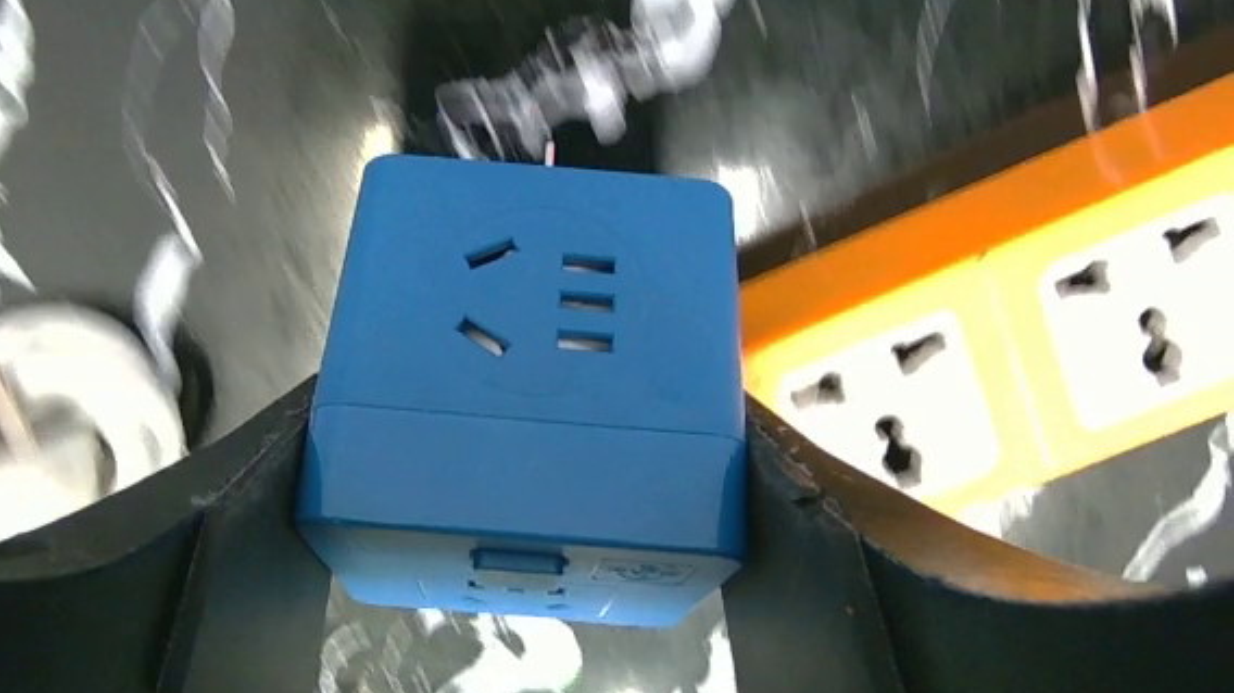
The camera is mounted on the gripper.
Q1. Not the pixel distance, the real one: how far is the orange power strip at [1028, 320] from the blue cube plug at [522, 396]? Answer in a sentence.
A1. The orange power strip and the blue cube plug sit about 3.9 inches from each other.

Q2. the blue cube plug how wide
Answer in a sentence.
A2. The true width of the blue cube plug is 2.3 inches.

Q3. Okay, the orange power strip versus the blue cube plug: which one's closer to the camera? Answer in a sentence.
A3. Out of the orange power strip and the blue cube plug, closest to the camera is the blue cube plug.

